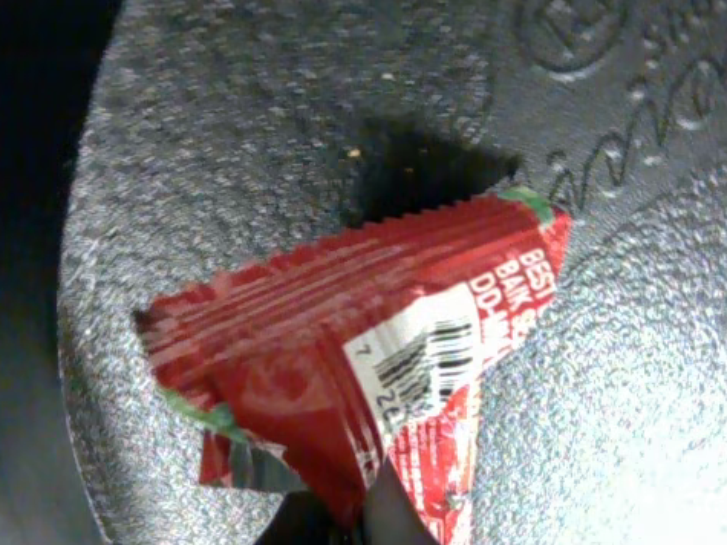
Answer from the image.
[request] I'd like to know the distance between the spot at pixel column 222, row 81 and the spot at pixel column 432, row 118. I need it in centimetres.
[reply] ~3.0 cm
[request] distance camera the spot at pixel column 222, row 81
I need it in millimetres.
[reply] ~69 mm
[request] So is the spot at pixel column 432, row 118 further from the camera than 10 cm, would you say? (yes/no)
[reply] No
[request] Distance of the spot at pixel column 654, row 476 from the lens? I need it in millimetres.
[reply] ~104 mm
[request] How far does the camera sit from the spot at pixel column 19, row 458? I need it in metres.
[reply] ~0.084 m
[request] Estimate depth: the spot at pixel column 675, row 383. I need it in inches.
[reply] ~3.7 in
